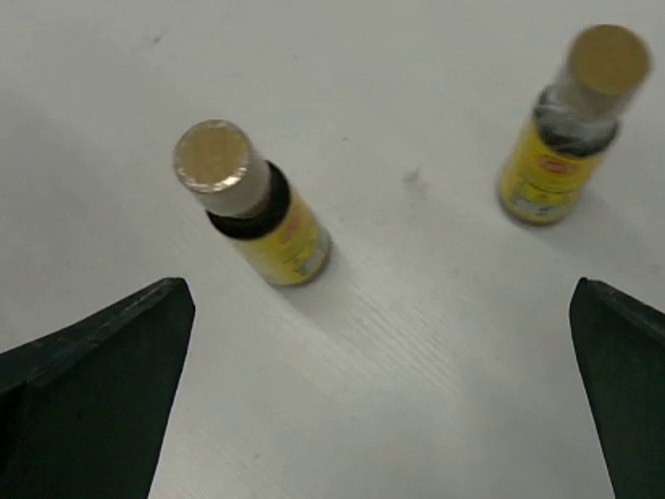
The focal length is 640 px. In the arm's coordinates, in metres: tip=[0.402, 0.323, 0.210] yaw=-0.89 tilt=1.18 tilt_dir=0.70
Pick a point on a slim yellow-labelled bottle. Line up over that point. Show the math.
Slim yellow-labelled bottle: pixel (570, 131)
Spot straight below the gripper: (397, 363)
Gap right in the picture ≈ 0.071 m
Gap up in the picture ≈ 0.079 m
Picture right, in the arm's axes = (cos(yaw), sin(yaw)) = (cos(-0.89), sin(-0.89)) = (0.629, -0.777)
Picture up, in the arm's axes = (-sin(yaw), cos(yaw)) = (0.777, 0.629)
Move = gap right · picture right + gap up · picture up = 0.071 · (0.629, -0.777) + 0.079 · (0.777, 0.629) = (0.106, -0.005) m
Goal = tip + move = (0.402, 0.323) + (0.106, -0.005) = (0.508, 0.318) m
Distance to move = √(0.106² + (-0.005)²) = 0.106 m
Lined up before moving (within 0.02 m)? 0.106 ≥ 0.02, so no
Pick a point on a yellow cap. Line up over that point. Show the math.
Yellow cap: pixel (610, 60)
Spot straight below the gripper: (397, 363)
Gap right in the picture ≈ 0.079 m
Gap up in the picture ≈ 0.089 m
Picture right, in the arm's axes = (cos(yaw), sin(yaw)) = (cos(-0.89), sin(-0.89)) = (0.629, -0.777)
Picture up, in the arm's axes = (-sin(yaw), cos(yaw)) = (0.777, 0.629)
Move = gap right · picture right + gap up · picture up = 0.079 · (0.629, -0.777) + 0.089 · (0.777, 0.629) = (0.119, -0.005) m
Goal = tip + move = (0.402, 0.323) + (0.119, -0.005) = (0.521, 0.318) m
Distance to move = √(0.119² + (-0.005)²) = 0.119 m
Lined up before moving (within 0.02 m)? 0.119 ≥ 0.02, so no
